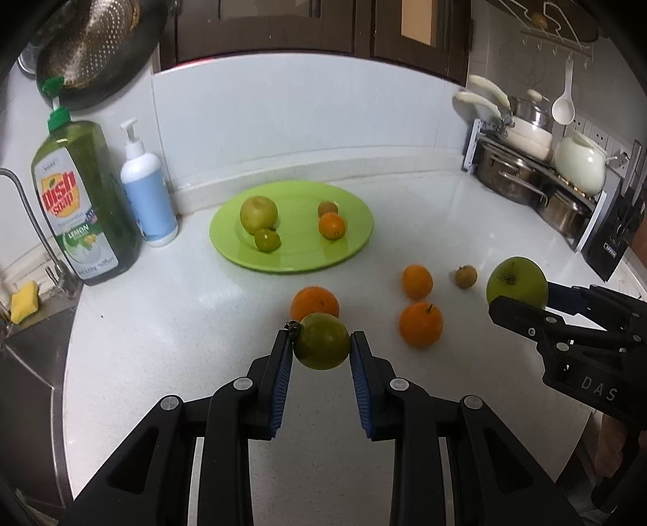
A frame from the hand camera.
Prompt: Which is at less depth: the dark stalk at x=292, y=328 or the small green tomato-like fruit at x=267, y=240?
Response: The dark stalk.

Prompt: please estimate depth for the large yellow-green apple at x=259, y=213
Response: About 11 inches.

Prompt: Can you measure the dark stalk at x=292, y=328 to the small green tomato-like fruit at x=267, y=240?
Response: About 7 inches.

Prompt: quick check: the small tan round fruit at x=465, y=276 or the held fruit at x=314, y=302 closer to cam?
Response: The held fruit.

